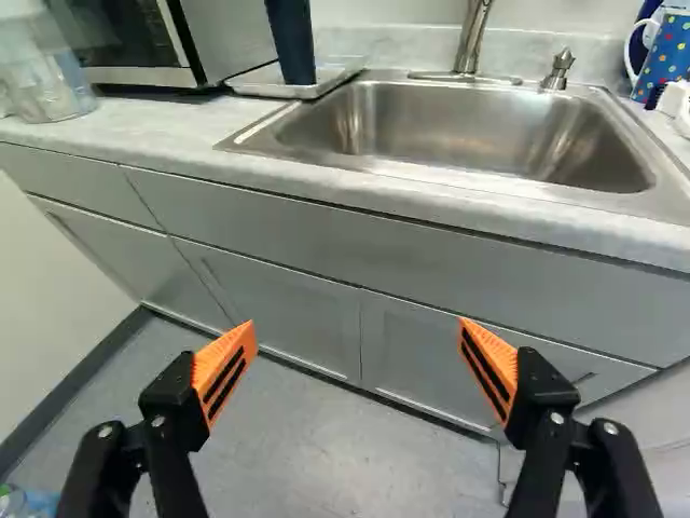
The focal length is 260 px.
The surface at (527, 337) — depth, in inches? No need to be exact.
16 in
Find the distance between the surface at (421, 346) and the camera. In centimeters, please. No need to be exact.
54 cm
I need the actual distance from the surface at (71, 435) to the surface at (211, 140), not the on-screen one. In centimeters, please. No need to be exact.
123 cm
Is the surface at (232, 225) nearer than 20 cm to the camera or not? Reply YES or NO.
NO
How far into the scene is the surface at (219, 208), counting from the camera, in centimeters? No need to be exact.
43 cm
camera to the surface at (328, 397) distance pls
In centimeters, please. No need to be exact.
97 cm
